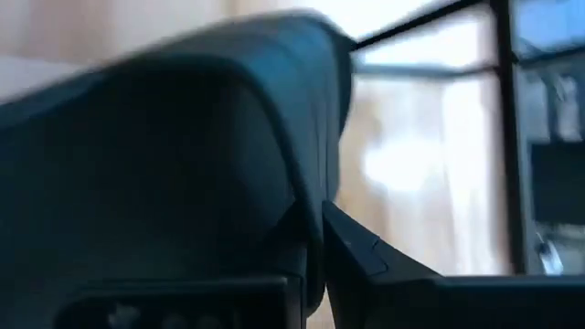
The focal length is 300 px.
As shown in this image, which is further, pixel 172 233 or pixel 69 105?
pixel 172 233

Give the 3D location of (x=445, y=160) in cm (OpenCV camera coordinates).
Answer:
(14.5, -0.5, 28.0)

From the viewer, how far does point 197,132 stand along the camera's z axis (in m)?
0.142

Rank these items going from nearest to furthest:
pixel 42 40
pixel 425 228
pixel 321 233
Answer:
pixel 321 233
pixel 42 40
pixel 425 228

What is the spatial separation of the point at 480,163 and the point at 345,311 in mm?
314

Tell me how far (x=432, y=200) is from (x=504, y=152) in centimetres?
16.6

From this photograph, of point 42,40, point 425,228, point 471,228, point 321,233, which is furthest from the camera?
point 471,228

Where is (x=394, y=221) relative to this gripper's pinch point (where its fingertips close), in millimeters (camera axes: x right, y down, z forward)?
(70, 25, 124)

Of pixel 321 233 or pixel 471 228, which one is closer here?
pixel 321 233

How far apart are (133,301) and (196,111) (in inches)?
4.58

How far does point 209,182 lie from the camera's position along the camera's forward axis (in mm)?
145

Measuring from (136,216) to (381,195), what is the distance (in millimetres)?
166

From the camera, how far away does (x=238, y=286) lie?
0.117ft

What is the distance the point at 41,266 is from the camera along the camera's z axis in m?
0.111

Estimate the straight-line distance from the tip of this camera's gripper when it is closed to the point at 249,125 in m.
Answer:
0.063

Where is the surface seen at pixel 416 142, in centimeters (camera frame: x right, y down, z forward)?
(10.6, -2.0, 25.3)

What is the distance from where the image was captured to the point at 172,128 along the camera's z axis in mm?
137

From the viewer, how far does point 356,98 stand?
210mm

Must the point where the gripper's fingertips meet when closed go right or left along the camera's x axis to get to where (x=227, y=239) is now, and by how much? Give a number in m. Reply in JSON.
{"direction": "left", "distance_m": 0.043}

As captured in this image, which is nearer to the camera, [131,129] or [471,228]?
[131,129]

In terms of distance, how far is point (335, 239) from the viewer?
3.07 inches

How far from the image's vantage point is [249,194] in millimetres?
150

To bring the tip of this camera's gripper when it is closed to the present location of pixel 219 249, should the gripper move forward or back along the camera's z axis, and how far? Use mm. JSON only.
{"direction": "forward", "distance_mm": 38}

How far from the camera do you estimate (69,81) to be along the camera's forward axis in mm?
116

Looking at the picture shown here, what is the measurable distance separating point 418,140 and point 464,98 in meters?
0.097

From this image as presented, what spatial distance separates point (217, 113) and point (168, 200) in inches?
1.83

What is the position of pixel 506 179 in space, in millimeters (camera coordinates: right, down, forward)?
(261, 17, 357)
